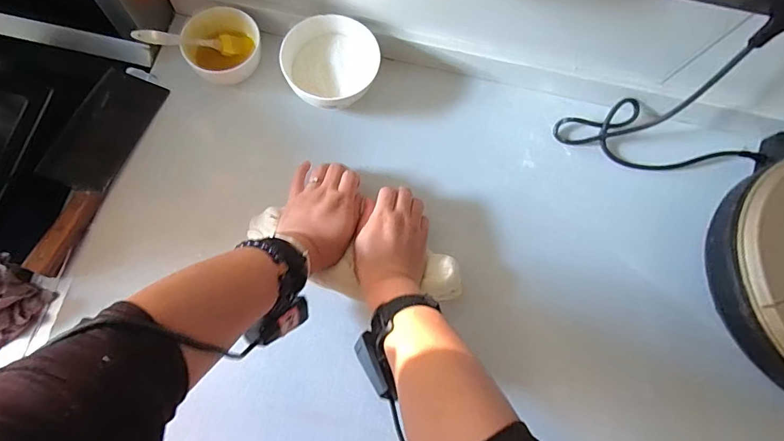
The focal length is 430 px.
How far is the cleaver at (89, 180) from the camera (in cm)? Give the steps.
Opposite edges: (137, 76), (22, 266)
Physical size parallel to the image plane: about 29.2 cm
Size in the image = sqrt((137 - 22)^2 + (266 - 76)^2) = 222 px
Depth = focal length * physical size / size in the image = 430 * 29.2 / 222 = 56.6 cm
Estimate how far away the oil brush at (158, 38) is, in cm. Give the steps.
Opposite edges: (132, 38), (253, 43)
Physical size parallel to the image plane: about 16.7 cm
Size in the image = sqrt((253 - 132)^2 + (43 - 38)^2) = 121 px
Depth = focal length * physical size / size in the image = 430 * 16.7 / 121 = 59.3 cm
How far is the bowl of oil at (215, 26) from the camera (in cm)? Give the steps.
Opposite edges: (178, 46), (261, 46)
Physical size parallel to the image plane: about 11.6 cm
Size in the image = 261 - 178 = 83 px
Depth = focal length * physical size / size in the image = 430 * 11.6 / 83 = 60.1 cm
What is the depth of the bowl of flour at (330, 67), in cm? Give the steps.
Opposite edges: (278, 61), (381, 61)
Physical size parallel to the image plane: about 14.0 cm
Size in the image = 381 - 278 = 103 px
Depth = focal length * physical size / size in the image = 430 * 14.0 / 103 = 58.4 cm
